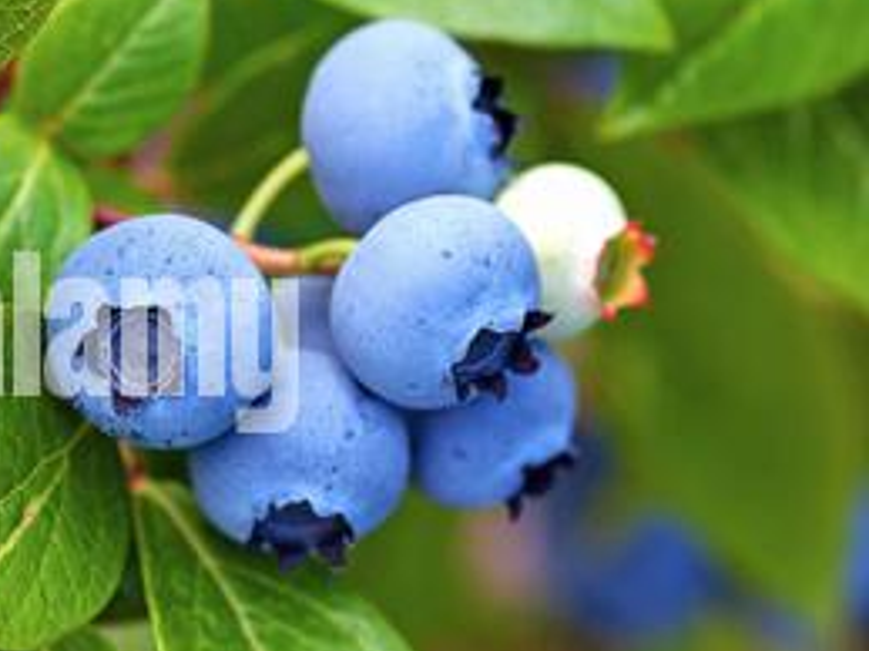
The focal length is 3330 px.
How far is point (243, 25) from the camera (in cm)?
29.0
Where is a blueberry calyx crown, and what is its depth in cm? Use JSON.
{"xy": [132, 354], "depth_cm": 21.1}
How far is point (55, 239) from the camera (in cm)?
22.7
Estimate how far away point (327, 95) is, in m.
0.227
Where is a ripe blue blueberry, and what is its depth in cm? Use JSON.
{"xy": [307, 468], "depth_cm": 21.5}
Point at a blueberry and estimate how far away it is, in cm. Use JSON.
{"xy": [159, 333], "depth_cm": 21.0}
